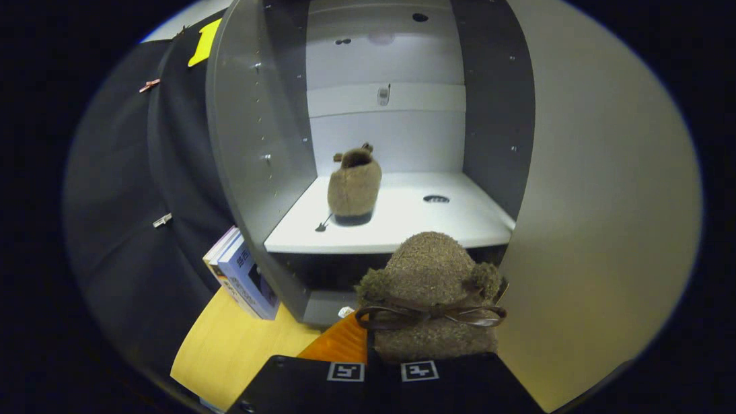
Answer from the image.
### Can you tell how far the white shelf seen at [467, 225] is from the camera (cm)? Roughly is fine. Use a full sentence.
The camera sees the white shelf seen at [467, 225] at a depth of 25 cm.

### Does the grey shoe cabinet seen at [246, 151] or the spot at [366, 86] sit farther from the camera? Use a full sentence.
Between the grey shoe cabinet seen at [246, 151] and the spot at [366, 86], the one lying at greater depth is the spot at [366, 86].

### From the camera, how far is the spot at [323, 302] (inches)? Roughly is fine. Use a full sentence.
The spot at [323, 302] appears at a camera distance of 15 in.

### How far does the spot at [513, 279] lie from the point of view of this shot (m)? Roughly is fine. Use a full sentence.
From where the picture was taken, the spot at [513, 279] is about 0.23 m away.

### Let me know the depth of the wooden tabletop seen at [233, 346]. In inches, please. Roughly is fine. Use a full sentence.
The estimated depth of the wooden tabletop seen at [233, 346] from the camera is 14 in.

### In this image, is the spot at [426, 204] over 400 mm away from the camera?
no

